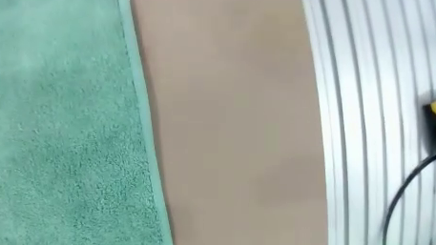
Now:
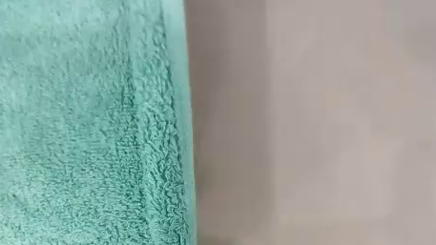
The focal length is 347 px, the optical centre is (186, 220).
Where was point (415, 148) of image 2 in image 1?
[279, 175]
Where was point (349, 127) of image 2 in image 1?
[225, 170]
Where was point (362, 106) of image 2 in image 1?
[232, 154]
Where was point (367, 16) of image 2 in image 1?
[229, 90]
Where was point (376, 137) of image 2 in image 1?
[246, 173]
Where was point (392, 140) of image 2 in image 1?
[259, 173]
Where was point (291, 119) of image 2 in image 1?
[183, 171]
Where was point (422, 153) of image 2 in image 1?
[286, 177]
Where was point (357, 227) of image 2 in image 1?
[244, 235]
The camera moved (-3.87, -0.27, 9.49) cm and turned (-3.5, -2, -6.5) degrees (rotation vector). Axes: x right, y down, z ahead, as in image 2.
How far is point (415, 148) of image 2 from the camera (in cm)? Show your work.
Match in image 1: (279, 175)
Lens distortion: too large to triangulate
Depth by eye ≈ 15.4 cm
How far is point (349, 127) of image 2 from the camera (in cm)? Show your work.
Match in image 1: (225, 170)
Lens distortion: too large to triangulate
Depth by eye ≈ 15.4 cm
